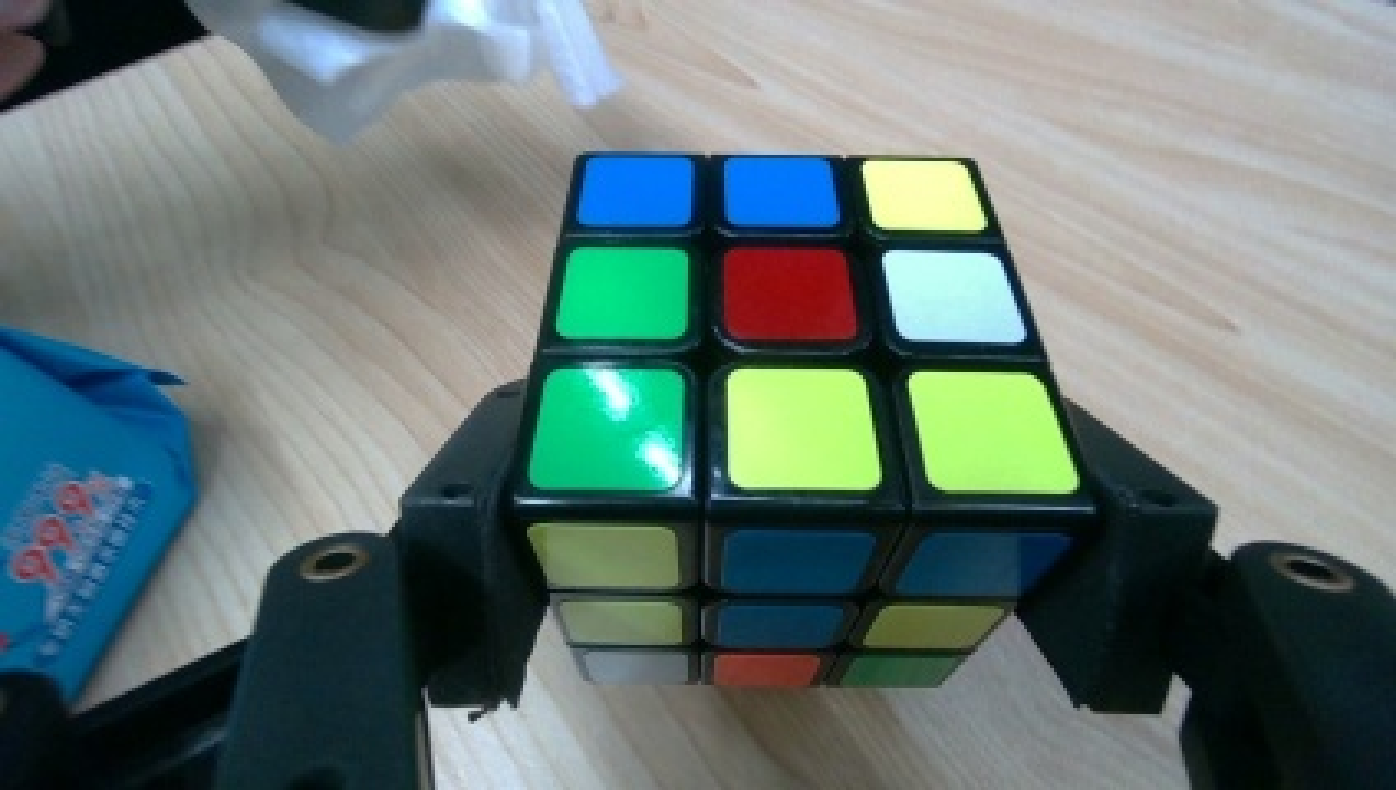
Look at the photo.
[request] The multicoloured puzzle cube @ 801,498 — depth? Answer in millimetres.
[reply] I'd say 62 millimetres.
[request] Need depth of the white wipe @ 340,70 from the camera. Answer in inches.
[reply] It's 6.2 inches away.
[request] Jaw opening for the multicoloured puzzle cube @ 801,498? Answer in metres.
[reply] Maybe 0.050 metres.
